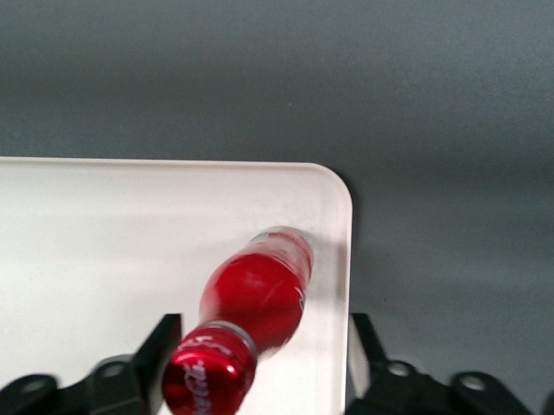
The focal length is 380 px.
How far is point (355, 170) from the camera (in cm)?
29.1
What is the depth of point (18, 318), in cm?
31.2
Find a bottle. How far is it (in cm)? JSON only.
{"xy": [253, 296], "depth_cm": 15.2}
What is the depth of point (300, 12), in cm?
28.9
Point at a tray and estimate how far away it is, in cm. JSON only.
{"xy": [87, 247], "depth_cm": 30.5}
